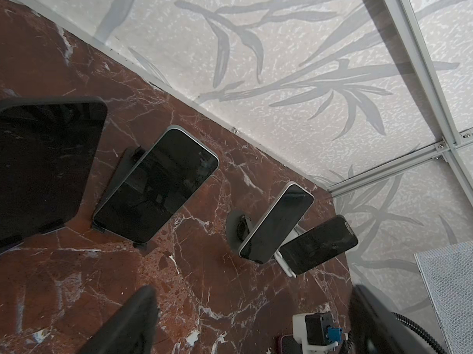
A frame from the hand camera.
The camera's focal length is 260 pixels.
Question: If you cut the photo vertically between the black phone at pixel 178,163 and the dark-cased phone at pixel 42,132, would the dark-cased phone at pixel 42,132 be on the left-hand piece?
Answer: yes

Question: Suppose a depth-based mist overlay is applied to the picture. Which of the dark-cased phone at pixel 42,132 or the black phone at pixel 178,163 would be hidden less by the mist?
Answer: the dark-cased phone

Question: If a grasp were aimed at the exact centre of this view, on which side of the gripper would the dark-cased phone at pixel 42,132 be, right or left?
Answer: left

Question: Suppose the dark-cased phone at pixel 42,132 were placed in the black phone at pixel 178,163's spot. Would it appear smaller in the camera image than it does now?
Answer: yes

